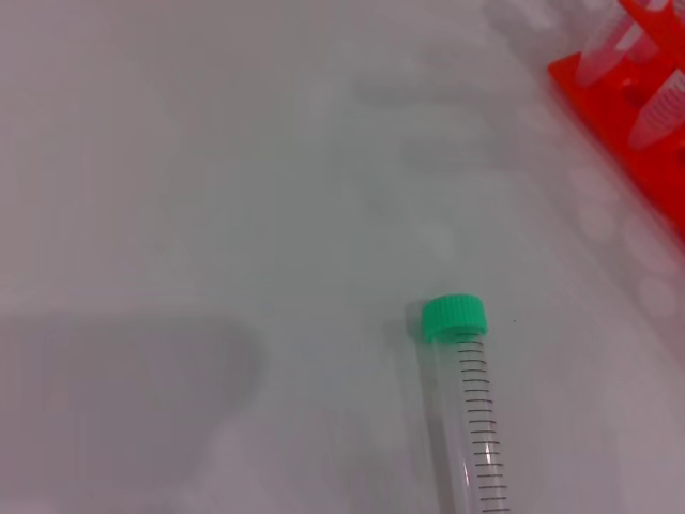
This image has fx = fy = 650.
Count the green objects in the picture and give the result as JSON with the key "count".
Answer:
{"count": 1}
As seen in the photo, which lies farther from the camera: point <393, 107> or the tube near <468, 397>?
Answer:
Point <393, 107>.
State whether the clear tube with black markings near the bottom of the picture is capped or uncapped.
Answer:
The tube is capped.
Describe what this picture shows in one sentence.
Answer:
A clear graduated tube with a green cap lies on a pale surface, with part of a red rack holding clear tubes in the upper right corner.
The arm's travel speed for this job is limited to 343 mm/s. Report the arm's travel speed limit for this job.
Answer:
343 mm/s
